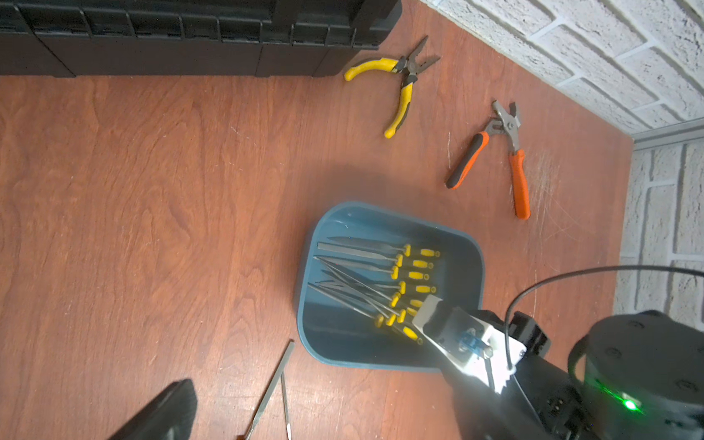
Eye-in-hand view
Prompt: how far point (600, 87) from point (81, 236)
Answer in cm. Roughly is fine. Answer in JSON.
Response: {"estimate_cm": 84}

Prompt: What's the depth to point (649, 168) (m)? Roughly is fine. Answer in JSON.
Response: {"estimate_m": 0.69}

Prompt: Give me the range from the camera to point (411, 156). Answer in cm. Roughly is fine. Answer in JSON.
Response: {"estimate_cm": 43}

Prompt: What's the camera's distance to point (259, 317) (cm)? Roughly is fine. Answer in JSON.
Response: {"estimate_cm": 32}

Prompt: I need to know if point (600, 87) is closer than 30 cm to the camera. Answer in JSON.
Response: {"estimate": false}

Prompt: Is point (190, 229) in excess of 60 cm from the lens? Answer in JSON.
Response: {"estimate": false}

